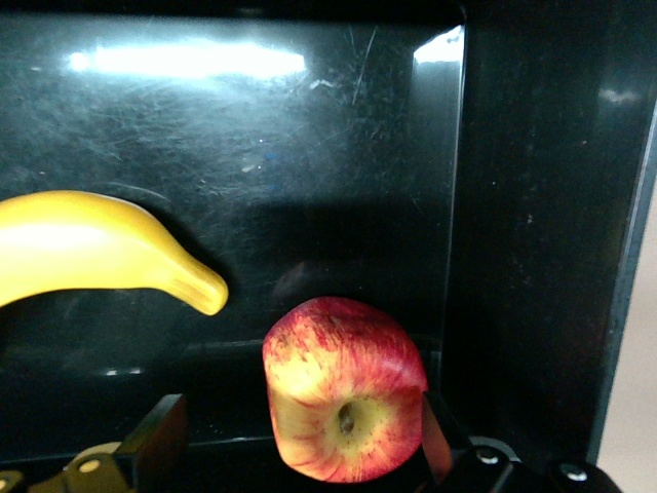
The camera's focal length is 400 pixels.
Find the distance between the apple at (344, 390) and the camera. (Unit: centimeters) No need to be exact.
About 15 cm.

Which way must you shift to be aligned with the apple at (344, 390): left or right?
Right.

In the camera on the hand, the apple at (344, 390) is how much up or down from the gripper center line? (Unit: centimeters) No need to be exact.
Up 1 cm.

